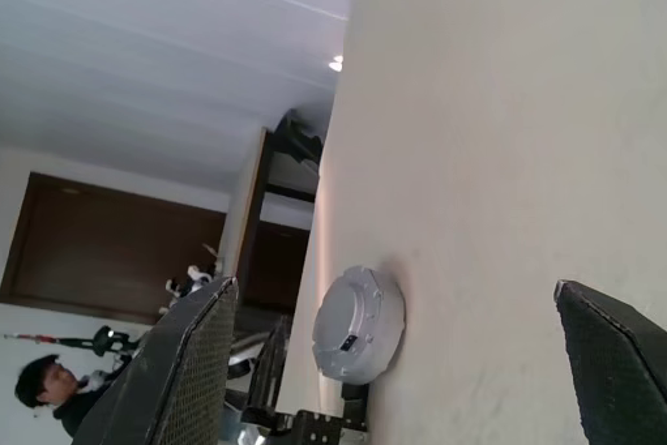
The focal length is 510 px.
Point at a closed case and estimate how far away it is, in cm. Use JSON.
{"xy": [359, 324], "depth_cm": 37.4}
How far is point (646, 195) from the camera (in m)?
0.19
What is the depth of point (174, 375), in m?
0.07
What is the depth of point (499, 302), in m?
0.26
